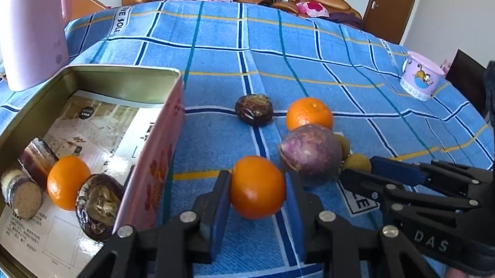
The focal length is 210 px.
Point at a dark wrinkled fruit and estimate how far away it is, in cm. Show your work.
Location: (253, 108)
Opposite edges: (235, 110), (272, 110)
Size in pixels = 272 - 235 = 37 px
Actual size ≈ 3.6 cm
Depth = focal length × actual size / size in pixels = 210 × 3.6 / 37 = 20.4 cm
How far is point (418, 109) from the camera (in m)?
0.32
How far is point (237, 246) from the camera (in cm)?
11.4
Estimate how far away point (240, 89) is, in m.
0.25
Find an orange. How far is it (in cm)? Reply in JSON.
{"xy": [257, 182], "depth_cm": 10.8}
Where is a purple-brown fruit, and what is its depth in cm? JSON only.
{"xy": [311, 151], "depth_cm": 14.0}
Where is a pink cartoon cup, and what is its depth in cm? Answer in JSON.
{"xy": [421, 75], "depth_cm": 34.6}
